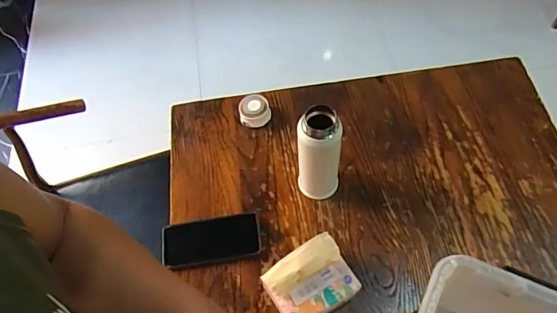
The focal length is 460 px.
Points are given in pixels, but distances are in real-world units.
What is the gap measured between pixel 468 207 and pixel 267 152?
36.1 centimetres

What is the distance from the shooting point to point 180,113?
0.898m

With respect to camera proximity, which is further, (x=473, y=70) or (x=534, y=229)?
(x=473, y=70)

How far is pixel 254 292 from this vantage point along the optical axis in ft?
2.368

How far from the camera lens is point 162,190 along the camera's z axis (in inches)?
43.20

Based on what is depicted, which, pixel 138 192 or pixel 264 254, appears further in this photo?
pixel 138 192

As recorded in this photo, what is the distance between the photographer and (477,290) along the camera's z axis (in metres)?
0.585

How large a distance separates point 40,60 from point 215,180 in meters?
1.613

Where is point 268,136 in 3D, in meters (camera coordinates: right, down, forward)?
(-0.019, -0.037, 0.861)

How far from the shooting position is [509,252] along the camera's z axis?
0.736 m

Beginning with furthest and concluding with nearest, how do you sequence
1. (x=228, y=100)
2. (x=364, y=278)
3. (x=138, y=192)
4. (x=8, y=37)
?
(x=8, y=37)
(x=138, y=192)
(x=228, y=100)
(x=364, y=278)

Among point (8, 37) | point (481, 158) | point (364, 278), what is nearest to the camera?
point (364, 278)

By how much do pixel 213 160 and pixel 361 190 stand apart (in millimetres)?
277

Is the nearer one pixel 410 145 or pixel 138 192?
pixel 410 145

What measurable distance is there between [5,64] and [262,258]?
171.9 centimetres

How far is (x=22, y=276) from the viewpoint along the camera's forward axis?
285 millimetres

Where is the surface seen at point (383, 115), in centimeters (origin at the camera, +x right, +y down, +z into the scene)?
(20.0, -7.9, 87.1)

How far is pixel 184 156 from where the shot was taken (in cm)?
85.8

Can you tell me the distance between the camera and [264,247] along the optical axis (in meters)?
0.764

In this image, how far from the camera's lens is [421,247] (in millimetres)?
743

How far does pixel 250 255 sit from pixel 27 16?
197.8cm

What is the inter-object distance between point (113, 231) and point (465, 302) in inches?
18.99

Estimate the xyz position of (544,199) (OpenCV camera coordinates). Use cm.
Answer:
(45.1, 7.4, 77.5)
